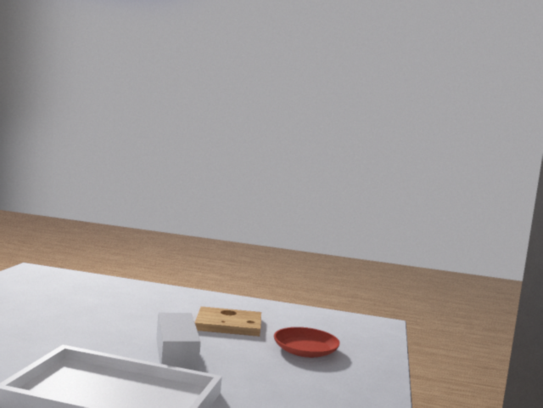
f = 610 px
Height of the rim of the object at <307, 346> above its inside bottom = 1.4 cm
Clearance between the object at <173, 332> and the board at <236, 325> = 4.1 cm
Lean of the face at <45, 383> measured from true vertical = 90 degrees
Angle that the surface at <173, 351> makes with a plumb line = 0 degrees
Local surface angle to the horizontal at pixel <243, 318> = 1 degree
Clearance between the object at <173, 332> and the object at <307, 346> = 13.0 cm
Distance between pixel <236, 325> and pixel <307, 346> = 12.7 cm
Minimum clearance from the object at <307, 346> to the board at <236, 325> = 3.1 cm
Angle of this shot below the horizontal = 8 degrees
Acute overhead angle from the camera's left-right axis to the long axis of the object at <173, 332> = 77 degrees
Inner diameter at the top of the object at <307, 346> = 10.1 cm
